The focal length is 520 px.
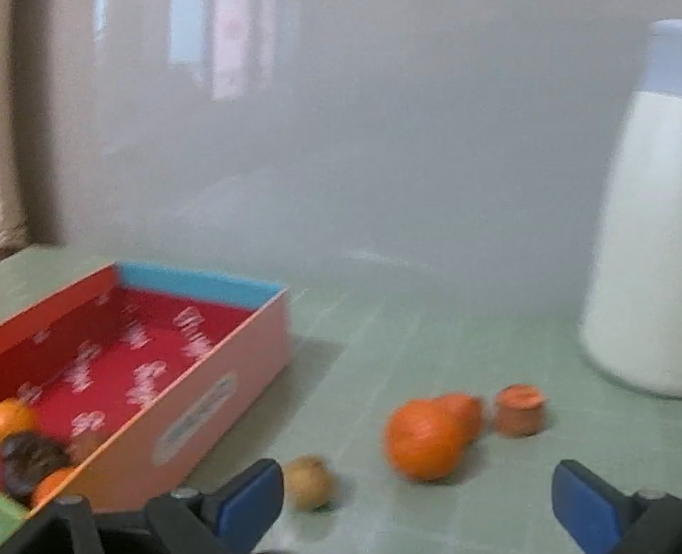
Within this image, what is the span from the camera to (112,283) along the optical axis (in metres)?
0.41

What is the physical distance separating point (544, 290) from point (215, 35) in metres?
0.43

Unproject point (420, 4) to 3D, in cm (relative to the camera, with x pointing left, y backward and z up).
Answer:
(-6.2, -43.0, 24.8)

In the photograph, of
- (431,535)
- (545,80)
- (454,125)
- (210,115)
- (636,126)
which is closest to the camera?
(431,535)

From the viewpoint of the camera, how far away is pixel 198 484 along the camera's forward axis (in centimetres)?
26.0

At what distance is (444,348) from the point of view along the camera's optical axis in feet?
1.29

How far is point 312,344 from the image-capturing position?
40.4 cm

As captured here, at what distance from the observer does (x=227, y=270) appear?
599 millimetres

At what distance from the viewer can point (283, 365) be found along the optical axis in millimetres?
366

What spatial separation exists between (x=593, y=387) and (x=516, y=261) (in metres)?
0.16

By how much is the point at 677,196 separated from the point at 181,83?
505mm

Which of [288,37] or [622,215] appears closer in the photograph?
[622,215]

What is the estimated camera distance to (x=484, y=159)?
0.45 metres

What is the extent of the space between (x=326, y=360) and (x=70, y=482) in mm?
223

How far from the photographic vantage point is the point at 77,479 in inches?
7.23

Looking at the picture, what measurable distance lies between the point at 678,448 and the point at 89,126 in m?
0.72

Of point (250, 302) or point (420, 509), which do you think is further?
point (250, 302)

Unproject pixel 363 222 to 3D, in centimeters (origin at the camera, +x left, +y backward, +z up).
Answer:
(-2.1, -51.5, 5.3)

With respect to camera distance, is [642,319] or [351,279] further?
[351,279]

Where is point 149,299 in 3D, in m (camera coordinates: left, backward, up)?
(0.155, -0.409, -0.015)

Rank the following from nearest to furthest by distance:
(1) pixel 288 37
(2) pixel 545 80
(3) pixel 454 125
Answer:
(2) pixel 545 80 < (3) pixel 454 125 < (1) pixel 288 37

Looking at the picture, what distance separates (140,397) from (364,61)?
0.34 metres

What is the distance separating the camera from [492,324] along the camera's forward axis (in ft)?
1.42
